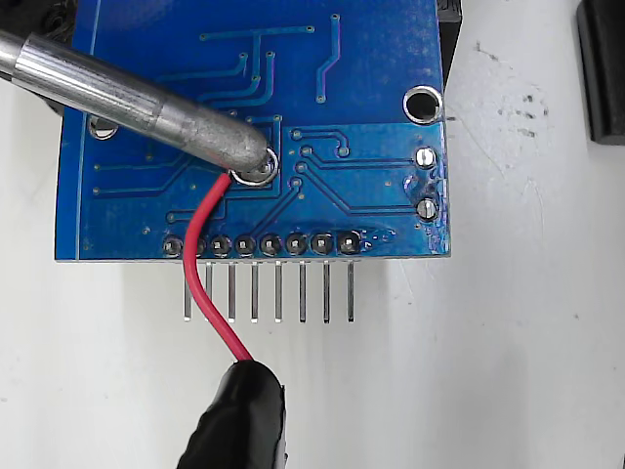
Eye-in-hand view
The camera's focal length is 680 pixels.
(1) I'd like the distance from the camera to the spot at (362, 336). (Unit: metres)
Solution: Close to 0.212 m.
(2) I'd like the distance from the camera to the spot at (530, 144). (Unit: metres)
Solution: Close to 0.213 m.
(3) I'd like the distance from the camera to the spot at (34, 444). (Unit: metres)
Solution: Close to 0.219 m.
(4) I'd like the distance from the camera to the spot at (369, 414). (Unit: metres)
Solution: Close to 0.209 m.
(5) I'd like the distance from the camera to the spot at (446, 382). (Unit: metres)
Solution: Close to 0.208 m.
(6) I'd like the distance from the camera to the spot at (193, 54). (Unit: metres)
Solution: Close to 0.145 m.
